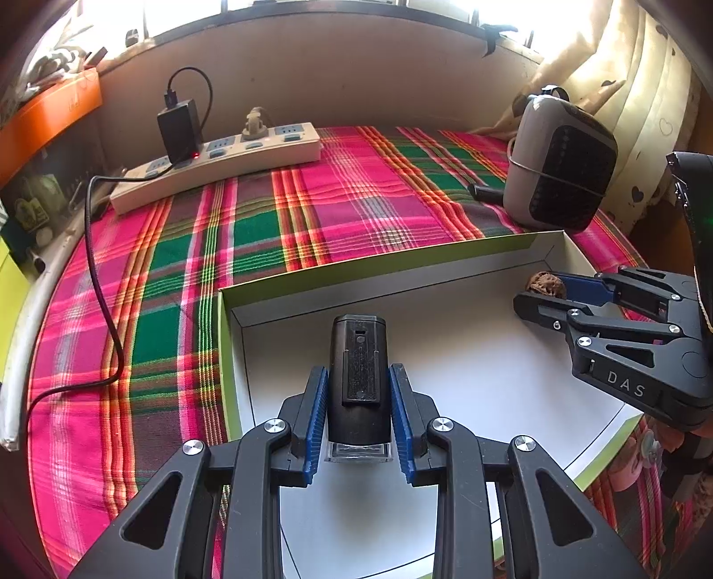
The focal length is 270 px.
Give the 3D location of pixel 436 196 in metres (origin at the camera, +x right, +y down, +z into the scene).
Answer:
(0.076, -0.102, 0.241)

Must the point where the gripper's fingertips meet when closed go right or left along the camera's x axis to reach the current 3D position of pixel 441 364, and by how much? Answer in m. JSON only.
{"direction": "right", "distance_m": 0.046}

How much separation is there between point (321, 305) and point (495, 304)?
112 mm

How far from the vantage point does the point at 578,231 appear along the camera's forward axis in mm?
212

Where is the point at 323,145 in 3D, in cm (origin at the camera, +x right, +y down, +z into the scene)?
(-4.0, -18.9, 29.1)

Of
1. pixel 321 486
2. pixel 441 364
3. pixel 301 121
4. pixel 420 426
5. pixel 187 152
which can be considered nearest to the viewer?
pixel 420 426

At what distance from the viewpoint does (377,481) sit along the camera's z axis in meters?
0.105

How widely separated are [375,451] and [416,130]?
435 mm

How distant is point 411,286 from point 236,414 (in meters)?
0.118

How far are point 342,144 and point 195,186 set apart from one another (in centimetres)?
18.3

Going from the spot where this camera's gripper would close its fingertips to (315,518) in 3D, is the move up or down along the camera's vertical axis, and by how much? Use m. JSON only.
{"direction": "down", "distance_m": 0.060}

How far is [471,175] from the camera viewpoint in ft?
0.924

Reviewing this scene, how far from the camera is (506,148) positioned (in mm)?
372

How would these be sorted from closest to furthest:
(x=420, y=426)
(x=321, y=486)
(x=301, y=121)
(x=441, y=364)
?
(x=420, y=426) → (x=321, y=486) → (x=441, y=364) → (x=301, y=121)

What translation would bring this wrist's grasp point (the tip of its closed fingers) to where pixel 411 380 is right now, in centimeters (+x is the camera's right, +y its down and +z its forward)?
(2.9, 0.5, 0.4)

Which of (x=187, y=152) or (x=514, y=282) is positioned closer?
(x=514, y=282)

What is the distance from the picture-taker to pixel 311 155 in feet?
0.854

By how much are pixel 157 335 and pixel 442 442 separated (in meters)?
0.167

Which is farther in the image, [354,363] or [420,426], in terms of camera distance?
[354,363]

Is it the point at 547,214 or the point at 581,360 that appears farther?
the point at 547,214

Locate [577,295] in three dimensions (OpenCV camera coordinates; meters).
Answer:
(0.150, -0.005, 0.142)

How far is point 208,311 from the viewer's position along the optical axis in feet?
0.499

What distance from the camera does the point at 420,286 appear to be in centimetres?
16.5

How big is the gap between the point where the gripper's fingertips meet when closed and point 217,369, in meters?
0.075

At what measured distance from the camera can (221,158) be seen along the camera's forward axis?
23.1 centimetres

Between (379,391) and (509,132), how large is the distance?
52.1 cm

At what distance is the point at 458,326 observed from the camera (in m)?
0.154
